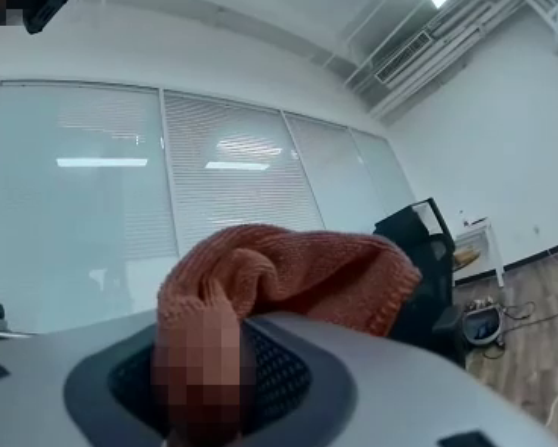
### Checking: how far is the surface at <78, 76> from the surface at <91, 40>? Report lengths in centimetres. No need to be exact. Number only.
47

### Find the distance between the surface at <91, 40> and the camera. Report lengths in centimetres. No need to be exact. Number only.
98

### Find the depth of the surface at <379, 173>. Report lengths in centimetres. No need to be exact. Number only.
278

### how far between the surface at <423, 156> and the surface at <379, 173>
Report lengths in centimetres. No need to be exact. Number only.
111

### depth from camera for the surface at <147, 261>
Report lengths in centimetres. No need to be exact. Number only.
96

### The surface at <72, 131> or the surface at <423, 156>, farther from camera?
surface at <423, 156>

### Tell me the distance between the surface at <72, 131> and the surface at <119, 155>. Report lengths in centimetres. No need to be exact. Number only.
32

